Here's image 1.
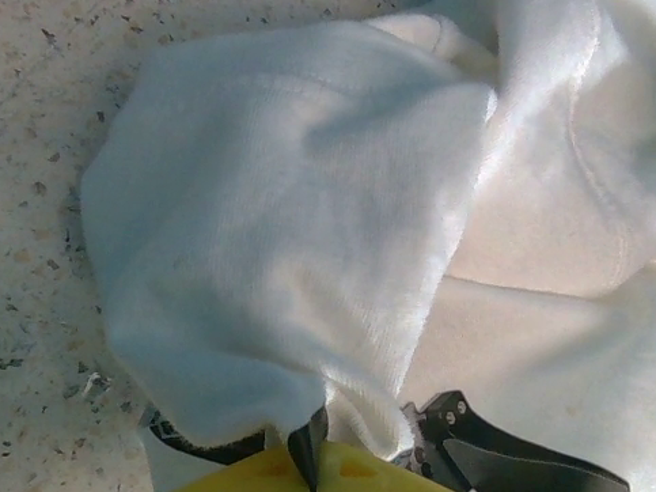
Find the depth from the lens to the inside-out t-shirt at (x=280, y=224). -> about 9.3 centimeters
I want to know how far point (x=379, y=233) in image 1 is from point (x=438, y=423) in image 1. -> about 7.0 centimeters
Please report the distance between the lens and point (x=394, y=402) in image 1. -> about 8.9 centimeters
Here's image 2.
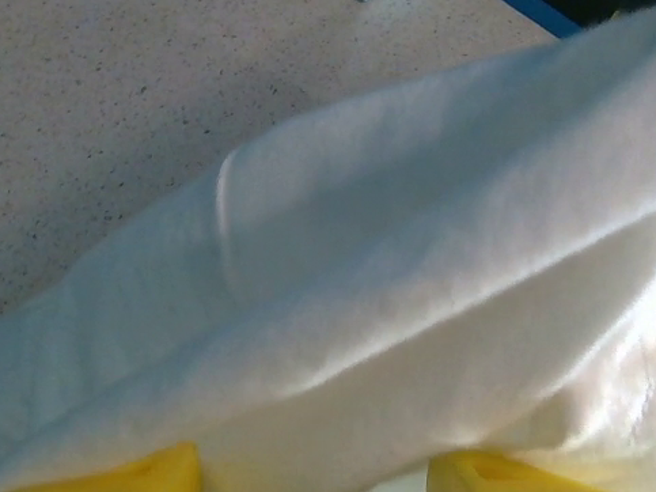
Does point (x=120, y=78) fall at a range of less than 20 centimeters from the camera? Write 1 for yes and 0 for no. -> 0
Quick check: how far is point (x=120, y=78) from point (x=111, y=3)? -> about 8.9 centimeters
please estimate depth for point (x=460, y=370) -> about 7.4 centimeters
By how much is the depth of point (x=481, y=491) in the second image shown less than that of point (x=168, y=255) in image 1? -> 2.2 centimeters
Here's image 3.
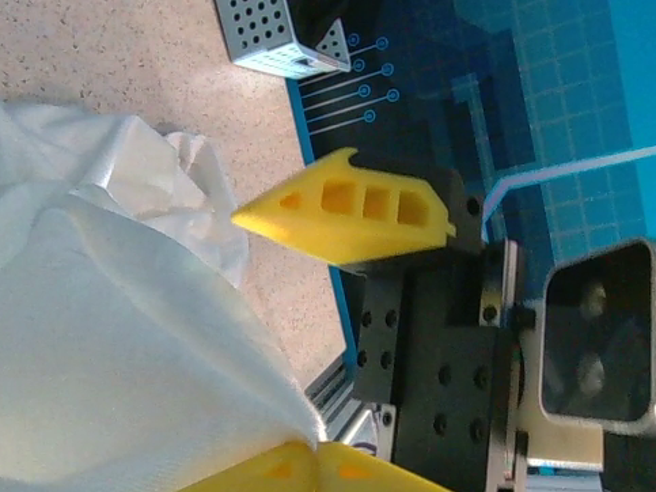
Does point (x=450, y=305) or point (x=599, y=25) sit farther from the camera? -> point (x=599, y=25)
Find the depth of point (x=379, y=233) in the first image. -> about 9.7 centimeters
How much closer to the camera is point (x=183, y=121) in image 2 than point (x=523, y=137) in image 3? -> 31.6 centimeters
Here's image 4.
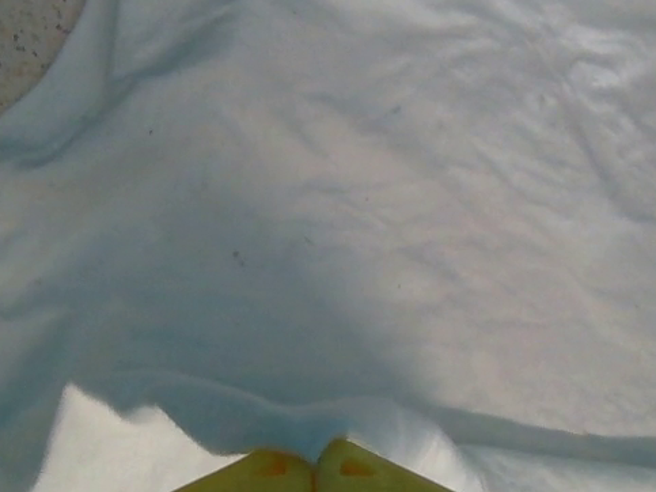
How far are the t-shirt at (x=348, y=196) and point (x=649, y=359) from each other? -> about 22.8 centimeters
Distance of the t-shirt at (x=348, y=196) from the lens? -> about 26.4 centimeters
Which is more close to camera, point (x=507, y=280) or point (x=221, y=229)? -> point (x=221, y=229)
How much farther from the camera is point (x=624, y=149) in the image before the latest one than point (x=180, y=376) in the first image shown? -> 58.0 centimeters
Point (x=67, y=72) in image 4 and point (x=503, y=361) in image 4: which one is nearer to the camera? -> point (x=67, y=72) in image 4
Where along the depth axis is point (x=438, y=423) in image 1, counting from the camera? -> about 14.1 centimeters
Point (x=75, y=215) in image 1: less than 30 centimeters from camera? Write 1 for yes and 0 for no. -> 1
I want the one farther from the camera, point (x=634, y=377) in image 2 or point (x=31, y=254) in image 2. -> point (x=31, y=254) in image 2
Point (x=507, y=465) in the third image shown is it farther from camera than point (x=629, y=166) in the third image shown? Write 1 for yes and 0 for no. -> 0
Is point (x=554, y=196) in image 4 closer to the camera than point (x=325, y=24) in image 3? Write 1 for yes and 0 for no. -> 1
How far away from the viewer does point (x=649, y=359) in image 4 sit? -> about 33.7 centimeters
